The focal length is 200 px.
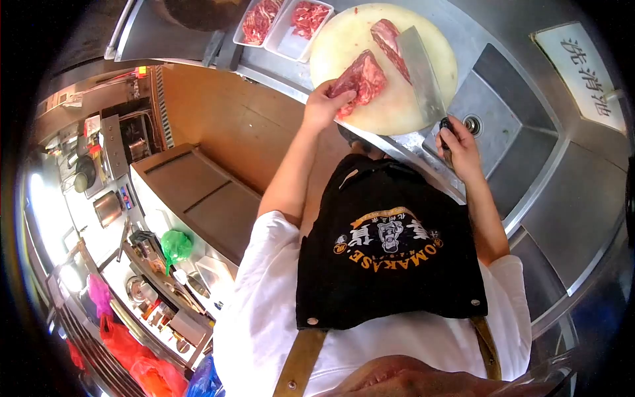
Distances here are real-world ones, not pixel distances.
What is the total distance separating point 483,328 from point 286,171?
413 mm

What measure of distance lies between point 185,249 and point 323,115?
1134 millimetres

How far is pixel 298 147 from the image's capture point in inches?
15.27

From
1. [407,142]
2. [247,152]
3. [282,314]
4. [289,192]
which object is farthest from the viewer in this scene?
[247,152]

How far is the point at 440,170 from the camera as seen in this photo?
54.6cm

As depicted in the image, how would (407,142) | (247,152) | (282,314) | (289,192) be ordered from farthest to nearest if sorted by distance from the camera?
(247,152), (407,142), (289,192), (282,314)

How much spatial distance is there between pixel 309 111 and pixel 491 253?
474mm

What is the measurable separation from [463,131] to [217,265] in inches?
51.14

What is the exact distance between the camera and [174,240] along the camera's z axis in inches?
35.95

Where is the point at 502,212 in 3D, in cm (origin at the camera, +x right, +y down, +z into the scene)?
(79.6, 5.1, 70.8)

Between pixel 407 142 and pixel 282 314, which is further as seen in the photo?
pixel 407 142

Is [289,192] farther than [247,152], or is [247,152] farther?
[247,152]

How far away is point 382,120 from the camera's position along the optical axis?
0.485 m

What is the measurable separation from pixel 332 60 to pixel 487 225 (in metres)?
0.535

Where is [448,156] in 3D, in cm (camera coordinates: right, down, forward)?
(23.2, -9.2, 35.4)

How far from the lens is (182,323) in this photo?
0.700 m

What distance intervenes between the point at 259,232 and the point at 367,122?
38.3 centimetres

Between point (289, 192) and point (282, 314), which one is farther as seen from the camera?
point (289, 192)

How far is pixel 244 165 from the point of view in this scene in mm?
1686

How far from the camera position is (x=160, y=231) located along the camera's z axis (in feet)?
3.346

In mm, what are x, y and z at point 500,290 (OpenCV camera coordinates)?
(231, 123, 188)

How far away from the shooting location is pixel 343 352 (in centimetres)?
16.3

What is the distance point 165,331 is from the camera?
1720 mm
